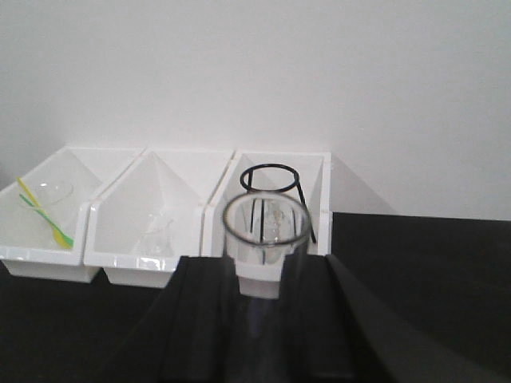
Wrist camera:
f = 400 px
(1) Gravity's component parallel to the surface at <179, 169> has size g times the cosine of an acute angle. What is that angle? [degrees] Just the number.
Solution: 5
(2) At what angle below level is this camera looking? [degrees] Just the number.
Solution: 30
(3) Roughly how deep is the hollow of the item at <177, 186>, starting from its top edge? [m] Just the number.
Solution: 0.11
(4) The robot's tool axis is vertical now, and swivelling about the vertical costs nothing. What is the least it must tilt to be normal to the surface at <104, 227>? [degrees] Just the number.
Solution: 84
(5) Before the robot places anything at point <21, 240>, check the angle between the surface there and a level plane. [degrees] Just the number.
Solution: 72
